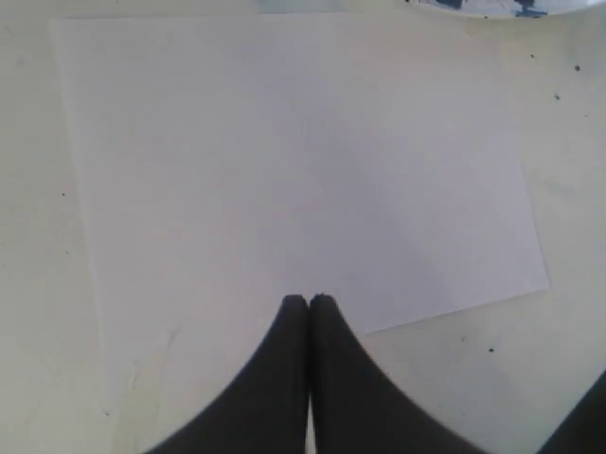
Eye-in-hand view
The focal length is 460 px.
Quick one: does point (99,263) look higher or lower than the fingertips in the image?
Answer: higher
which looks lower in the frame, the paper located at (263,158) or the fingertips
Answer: the fingertips
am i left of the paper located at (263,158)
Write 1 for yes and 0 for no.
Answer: 0
